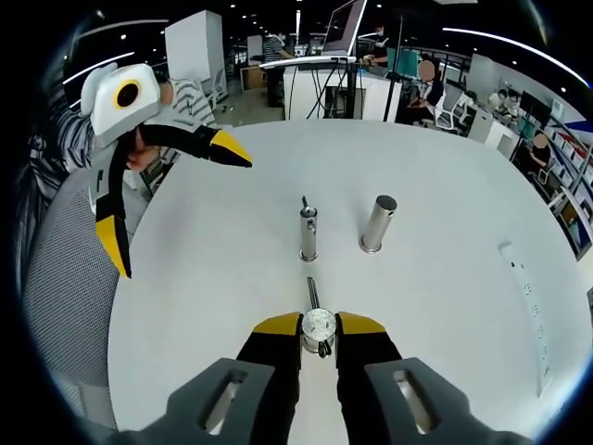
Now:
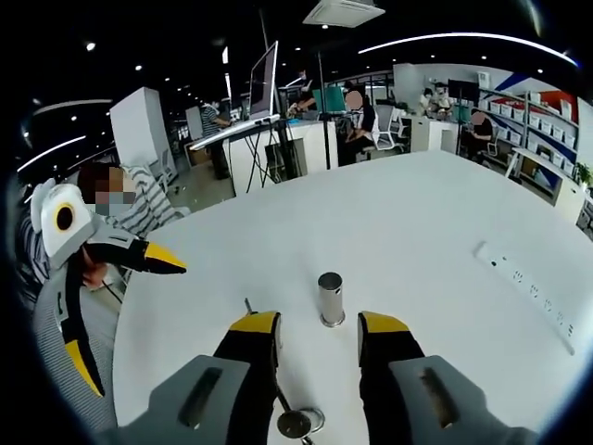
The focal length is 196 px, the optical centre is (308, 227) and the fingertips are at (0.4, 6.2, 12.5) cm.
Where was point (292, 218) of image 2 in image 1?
[350, 151]
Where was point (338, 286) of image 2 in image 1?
[392, 209]
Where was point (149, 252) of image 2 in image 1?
[217, 139]
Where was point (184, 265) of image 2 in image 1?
[250, 159]
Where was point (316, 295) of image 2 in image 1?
[359, 220]
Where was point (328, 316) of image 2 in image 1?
[368, 240]
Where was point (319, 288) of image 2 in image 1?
[375, 206]
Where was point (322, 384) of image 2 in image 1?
[347, 302]
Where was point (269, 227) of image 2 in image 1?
[327, 152]
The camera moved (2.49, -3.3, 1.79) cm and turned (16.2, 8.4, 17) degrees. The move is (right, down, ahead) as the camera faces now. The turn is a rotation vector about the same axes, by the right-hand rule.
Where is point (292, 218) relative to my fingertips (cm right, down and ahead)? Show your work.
In image 1: (350, 151)
Lens distortion: too large to triangulate
Depth by eye ~ 36.0 cm
Right of the camera ~ -3.1 cm
Down from the camera ~ -1.7 cm
From the fingertips = (right, down, depth) - fingertips = (-3.1, -1.7, 36.0) - (0.4, 6.2, 12.5) = (-3.5, -7.9, 23.5) cm
If I closed now, would that point be between the fingertips? no
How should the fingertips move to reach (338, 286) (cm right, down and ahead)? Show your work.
In image 1: (392, 209)
Lens distortion: too large to triangulate
Depth by eye ~ 14.7 cm
Right of the camera ~ 2.3 cm
Down from the camera ~ 4.6 cm
From the fingertips = (right, down, depth) - fingertips = (2.3, 4.6, 14.7) - (0.4, 6.2, 12.5) = (1.9, -1.6, 2.2) cm
If I closed now, would that point be between the fingertips? no
